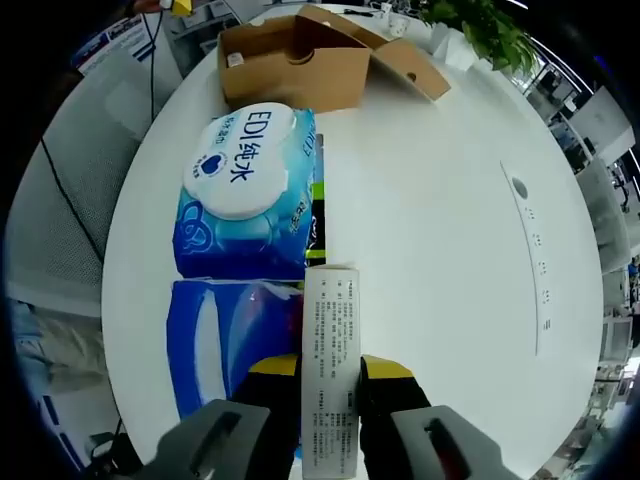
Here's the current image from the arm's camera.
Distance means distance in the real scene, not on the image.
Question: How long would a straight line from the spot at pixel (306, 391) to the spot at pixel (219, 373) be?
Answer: 5.2 cm

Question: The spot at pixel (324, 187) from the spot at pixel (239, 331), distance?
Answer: 14.1 cm

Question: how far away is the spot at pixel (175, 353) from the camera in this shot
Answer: 9.2 cm

